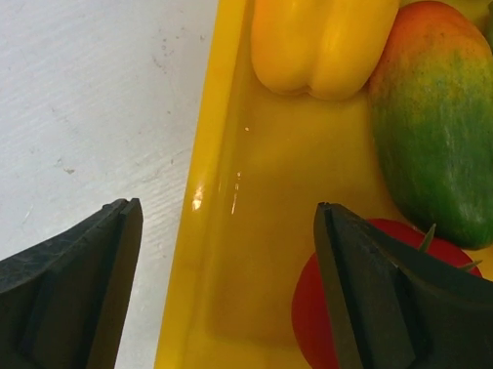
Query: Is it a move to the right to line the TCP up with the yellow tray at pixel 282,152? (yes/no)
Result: Yes.
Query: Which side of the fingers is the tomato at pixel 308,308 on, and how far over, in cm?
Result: 3.4 to the right
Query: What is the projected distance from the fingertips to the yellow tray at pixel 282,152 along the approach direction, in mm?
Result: 72
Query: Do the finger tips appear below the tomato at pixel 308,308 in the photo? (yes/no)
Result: No.
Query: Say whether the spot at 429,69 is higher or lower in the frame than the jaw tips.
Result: Higher.
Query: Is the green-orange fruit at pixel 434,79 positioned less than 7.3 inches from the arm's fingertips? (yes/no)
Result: Yes.
